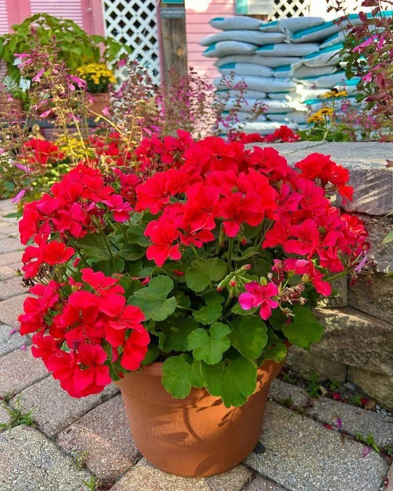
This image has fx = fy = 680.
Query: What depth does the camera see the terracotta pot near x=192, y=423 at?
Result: around 122 cm
